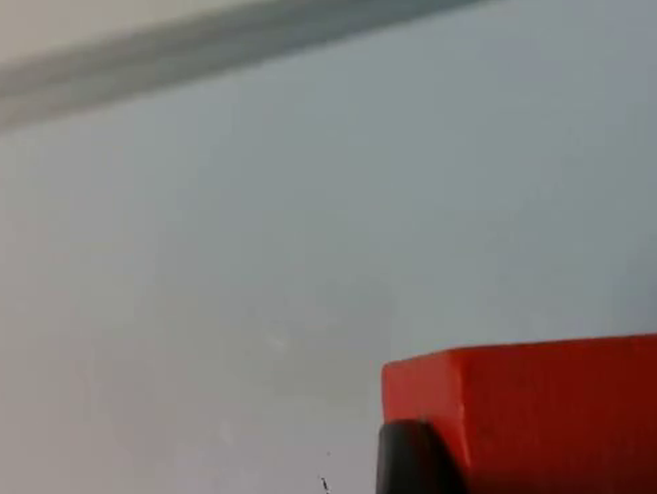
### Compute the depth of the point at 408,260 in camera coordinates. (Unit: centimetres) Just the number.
25.4

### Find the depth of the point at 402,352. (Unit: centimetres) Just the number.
25.0

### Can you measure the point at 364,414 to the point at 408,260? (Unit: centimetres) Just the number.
4.9

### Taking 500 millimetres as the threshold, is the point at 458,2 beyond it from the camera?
nope

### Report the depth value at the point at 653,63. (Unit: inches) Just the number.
10.7

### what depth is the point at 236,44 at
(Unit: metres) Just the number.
0.256

